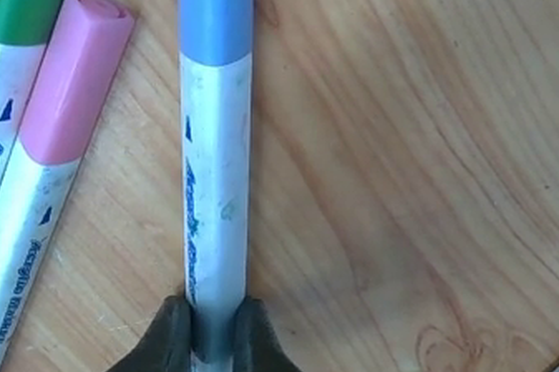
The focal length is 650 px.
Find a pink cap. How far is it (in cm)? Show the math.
Location: (93, 27)
Endpoints: (39, 68), (107, 92)
Span in the image = sqrt((107 - 39)**2 + (92 - 68)**2) = 72 px
Actual span ~ 1.2 cm
Depth = focal length * actual span / span in the image = 650 * 1.2 / 72 = 10.8 cm
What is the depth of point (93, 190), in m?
0.14
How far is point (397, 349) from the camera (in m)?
0.16
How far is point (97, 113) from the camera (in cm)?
12.2
